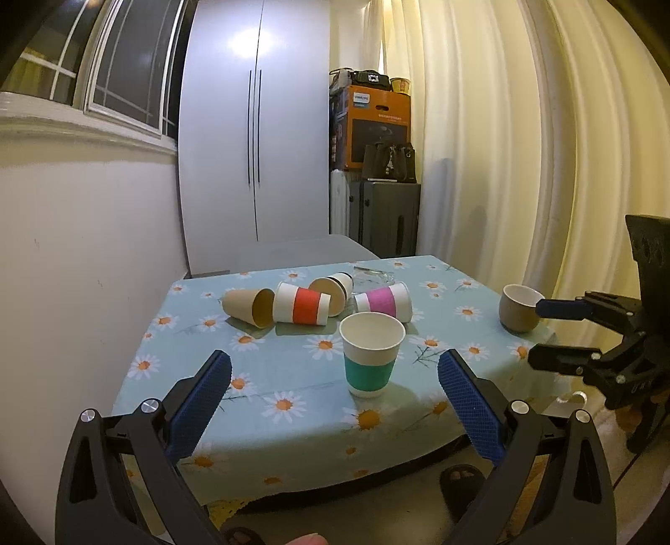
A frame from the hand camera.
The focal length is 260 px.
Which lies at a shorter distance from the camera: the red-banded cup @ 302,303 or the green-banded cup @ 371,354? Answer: The nearer one is the green-banded cup.
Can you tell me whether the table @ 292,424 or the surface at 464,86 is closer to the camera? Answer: The closer one is the table @ 292,424.
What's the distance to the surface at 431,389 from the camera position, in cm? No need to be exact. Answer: Estimated at 31 centimeters.
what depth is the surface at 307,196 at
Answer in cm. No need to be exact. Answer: It's roughly 167 centimeters from the lens.
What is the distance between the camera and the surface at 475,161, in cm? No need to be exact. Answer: Its depth is about 99 centimeters.
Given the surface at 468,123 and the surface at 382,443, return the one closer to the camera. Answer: The nearer one is the surface at 382,443.
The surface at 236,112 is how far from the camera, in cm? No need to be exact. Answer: I'd estimate 129 centimeters.
